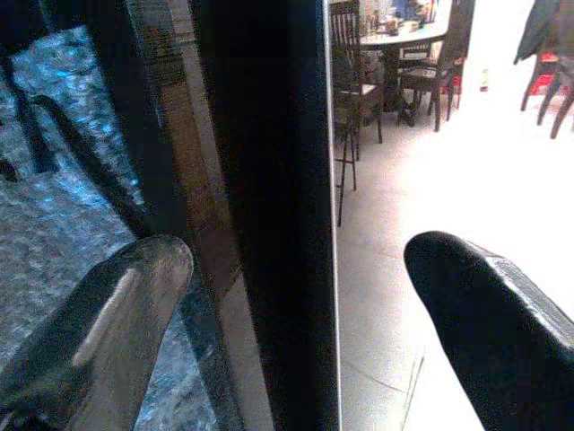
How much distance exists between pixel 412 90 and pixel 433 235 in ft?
0.41

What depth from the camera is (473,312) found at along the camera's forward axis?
0.245 feet

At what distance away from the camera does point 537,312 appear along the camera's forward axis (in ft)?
0.20

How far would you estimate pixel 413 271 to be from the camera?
10.3 centimetres

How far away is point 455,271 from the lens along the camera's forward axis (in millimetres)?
83

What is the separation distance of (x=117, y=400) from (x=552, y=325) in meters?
0.07

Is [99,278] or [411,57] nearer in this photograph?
[99,278]

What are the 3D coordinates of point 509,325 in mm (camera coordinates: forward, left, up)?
(66, -40, -21)

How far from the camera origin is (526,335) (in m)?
0.06

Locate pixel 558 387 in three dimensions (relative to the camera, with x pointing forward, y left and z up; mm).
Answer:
(58, -43, -28)

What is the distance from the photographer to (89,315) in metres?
0.06

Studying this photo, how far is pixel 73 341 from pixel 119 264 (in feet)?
0.06

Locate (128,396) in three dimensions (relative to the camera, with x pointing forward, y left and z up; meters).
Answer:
(0.067, 0.029, -0.034)

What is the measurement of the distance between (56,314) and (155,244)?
0.03m

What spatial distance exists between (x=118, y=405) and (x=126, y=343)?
0.01 m

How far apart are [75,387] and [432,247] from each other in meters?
0.08

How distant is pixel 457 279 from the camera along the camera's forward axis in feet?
0.26

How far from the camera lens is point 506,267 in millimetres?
73

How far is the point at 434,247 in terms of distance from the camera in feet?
0.31

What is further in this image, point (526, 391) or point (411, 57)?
point (411, 57)
